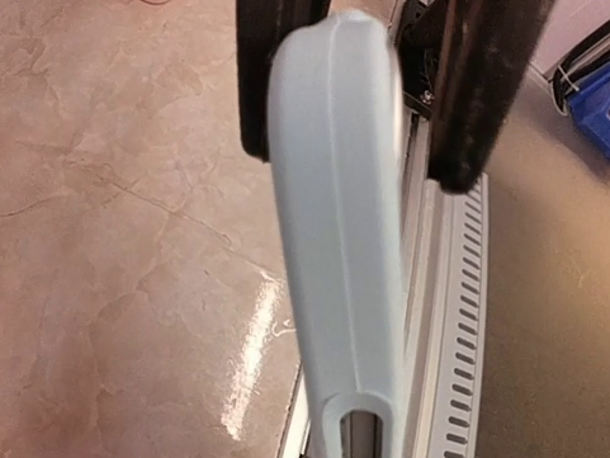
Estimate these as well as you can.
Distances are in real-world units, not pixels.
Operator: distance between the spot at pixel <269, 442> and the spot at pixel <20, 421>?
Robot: roughly 114 millimetres
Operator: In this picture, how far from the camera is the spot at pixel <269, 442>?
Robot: roughly 195 millimetres
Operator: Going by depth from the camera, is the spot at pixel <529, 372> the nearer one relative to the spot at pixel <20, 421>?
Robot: no
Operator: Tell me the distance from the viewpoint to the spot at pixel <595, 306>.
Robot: roughly 388 millimetres
